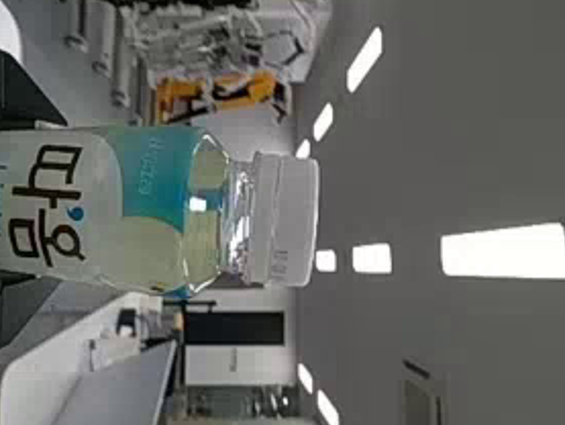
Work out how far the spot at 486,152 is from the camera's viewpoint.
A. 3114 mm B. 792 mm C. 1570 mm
A
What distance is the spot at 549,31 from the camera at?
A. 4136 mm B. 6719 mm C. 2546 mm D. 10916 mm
C
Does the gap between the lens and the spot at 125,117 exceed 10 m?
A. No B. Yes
A
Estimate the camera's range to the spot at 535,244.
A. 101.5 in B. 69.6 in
A
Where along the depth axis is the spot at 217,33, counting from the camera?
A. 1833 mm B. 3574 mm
B
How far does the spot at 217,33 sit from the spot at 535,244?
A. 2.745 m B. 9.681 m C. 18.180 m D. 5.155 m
A
